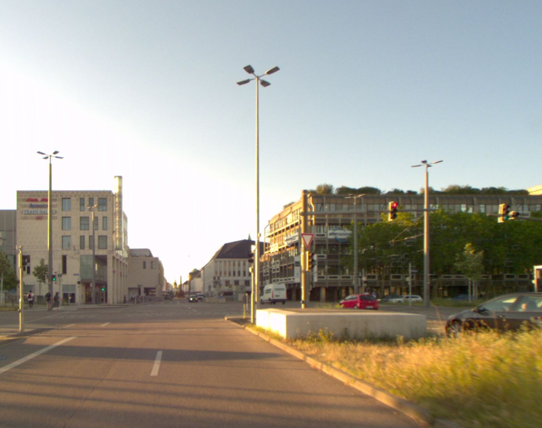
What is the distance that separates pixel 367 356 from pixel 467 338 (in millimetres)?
2169

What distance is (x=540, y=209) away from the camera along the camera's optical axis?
8959cm

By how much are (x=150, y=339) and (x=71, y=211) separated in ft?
209

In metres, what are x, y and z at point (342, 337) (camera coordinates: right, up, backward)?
(1.83, -3.29, -10.93)

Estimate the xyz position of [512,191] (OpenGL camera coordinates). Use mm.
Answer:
(46199, 2927, -98872)

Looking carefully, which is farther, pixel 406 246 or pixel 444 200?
pixel 444 200

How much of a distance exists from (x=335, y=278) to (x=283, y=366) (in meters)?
74.7

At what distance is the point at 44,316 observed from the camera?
2444 cm

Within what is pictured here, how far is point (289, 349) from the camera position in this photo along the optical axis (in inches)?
391

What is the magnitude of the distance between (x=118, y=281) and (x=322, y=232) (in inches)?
1614

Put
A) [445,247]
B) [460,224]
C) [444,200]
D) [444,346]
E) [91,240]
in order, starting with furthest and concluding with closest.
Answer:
[444,200]
[460,224]
[445,247]
[91,240]
[444,346]

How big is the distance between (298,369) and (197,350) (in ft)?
11.2

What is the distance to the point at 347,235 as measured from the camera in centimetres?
8241

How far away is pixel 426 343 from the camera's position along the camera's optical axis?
1131cm

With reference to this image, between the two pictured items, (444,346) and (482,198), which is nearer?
(444,346)

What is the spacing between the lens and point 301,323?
10.8m

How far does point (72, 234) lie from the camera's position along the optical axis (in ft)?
218

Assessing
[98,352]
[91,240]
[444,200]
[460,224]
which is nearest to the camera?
[98,352]

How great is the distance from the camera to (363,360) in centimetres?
895

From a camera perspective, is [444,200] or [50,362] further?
[444,200]

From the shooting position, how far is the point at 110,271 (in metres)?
67.1

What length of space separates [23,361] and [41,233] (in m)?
66.6

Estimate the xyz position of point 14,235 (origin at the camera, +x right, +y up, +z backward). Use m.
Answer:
(-46.11, -2.83, -63.20)
